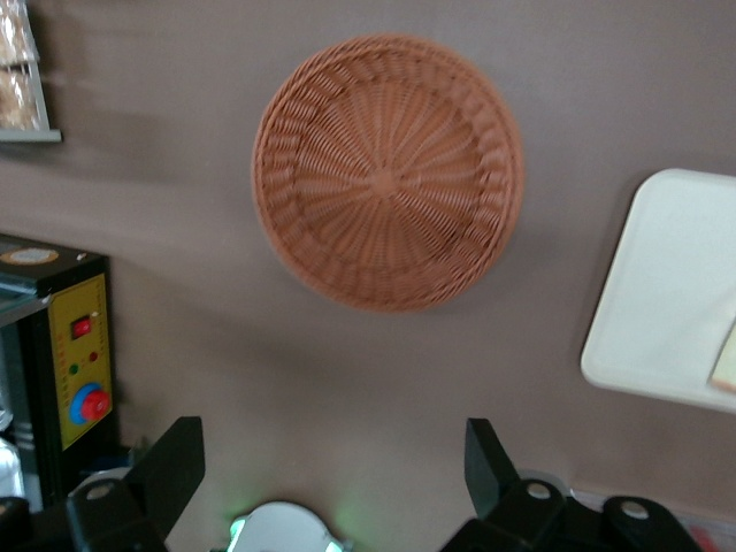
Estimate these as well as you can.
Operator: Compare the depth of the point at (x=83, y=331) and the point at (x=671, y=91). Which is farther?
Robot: point at (x=83, y=331)
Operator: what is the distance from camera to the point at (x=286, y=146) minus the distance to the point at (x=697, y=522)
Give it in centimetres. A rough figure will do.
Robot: -9
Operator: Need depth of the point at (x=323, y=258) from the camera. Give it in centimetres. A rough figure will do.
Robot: 55
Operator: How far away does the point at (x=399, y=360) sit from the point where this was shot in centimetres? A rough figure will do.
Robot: 60
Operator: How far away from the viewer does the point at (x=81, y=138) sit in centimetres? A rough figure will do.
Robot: 57
